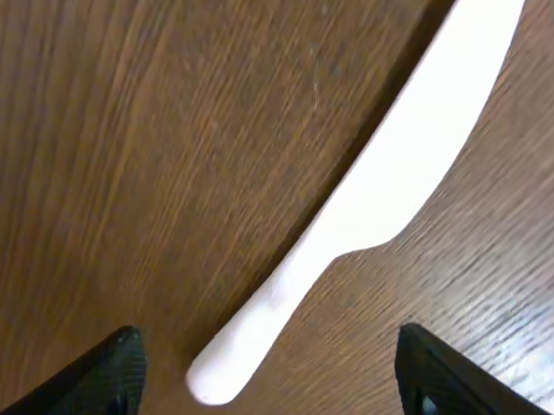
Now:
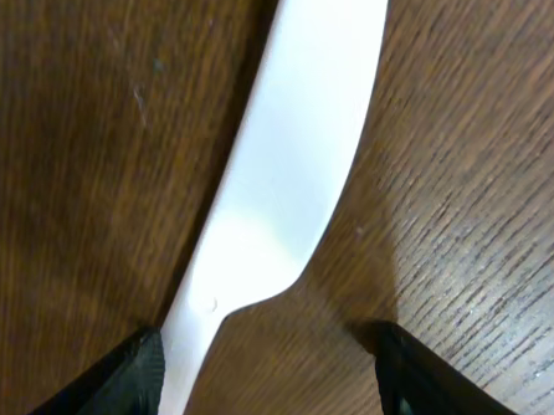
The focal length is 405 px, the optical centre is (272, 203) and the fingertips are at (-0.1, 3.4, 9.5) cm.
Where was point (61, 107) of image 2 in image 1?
[258, 90]
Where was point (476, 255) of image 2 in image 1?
[538, 238]
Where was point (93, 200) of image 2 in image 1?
[260, 159]
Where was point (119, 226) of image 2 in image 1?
[274, 180]
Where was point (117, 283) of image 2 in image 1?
[258, 224]
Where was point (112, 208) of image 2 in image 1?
[272, 166]
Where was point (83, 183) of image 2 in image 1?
[257, 145]
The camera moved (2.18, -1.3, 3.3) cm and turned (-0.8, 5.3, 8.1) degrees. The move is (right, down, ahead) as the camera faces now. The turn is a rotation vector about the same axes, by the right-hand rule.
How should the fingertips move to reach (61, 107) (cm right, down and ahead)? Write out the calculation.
In image 1: (258, 90)
Lens distortion: small
Corrected for the turn = (258, 90) rotated by (0.8, -5.3, -8.1) degrees = (204, 89)
Shift in x = 204 - 61 = 143 px
Pixels from centre = 204 - 272 = -68 px
Depth = (focal length * move right - pixels from centre * move ahead) / shift = (405 * 2.18 - (-68) * 3.3) / 143 = (882.9 - (-224.4)) / 143 = 1107.3 / 143 = 7.7 cm
Right of the camera = (x - centre x) * depth / focal length = (61 - 272) * 7.7 / 405 = -4.0 cm
Down from the camera = (y - centre y) * depth / focal length = (107 - 203) * 7.7 / 405 = -1.8 cm
Offset = (right, down, depth) - fingertips = (-4.0, -1.8, 7.7) - (-0.1, 3.4, 9.5) = (-3.9, -5.2, -1.8) cm
Between the fingers? no
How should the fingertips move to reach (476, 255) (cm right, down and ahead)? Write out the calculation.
In image 1: (538, 238)
Lens distortion: small
Corrected for the turn = (538, 238) rotated by (0.8, -5.3, -8.1) degrees = (489, 197)
Shift in y = 197 - 255 = -58 px
Pixels from centre = 197 - 203 = -6 px
Depth = (focal length * move down - pixels from centre * move ahead) / shift = (405 * (-1.3) - (-6) * 3.3) / (-58) = (-526.5 - (-19.8)) / (-58) = -506.7 / (-58) = 8.7 cm
Right of the camera = (x - centre x) * depth / focal length = (476 - 272) * 8.7 / 405 = 4.4 cm
Down from the camera = (y - centre y) * depth / focal length = (255 - 203) * 8.7 / 405 = 1.1 cm
Offset = (right, down, depth) - fingertips = (4.4, 1.1, 8.7) - (-0.1, 3.4, 9.5) = (4.5, -2.3, -0.8) cm
Between the fingers? no
